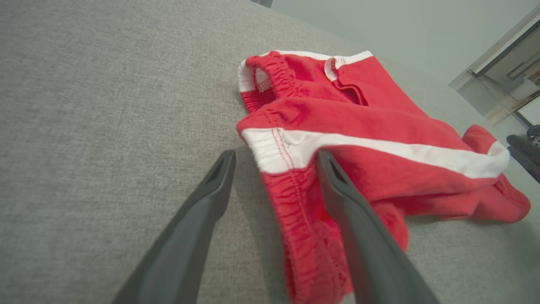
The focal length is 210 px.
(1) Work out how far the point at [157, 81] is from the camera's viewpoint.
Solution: 5.2 in
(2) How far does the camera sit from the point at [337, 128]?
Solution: 4.6 in
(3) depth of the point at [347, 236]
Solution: 2.7 in
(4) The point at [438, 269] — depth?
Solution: 5.4 in
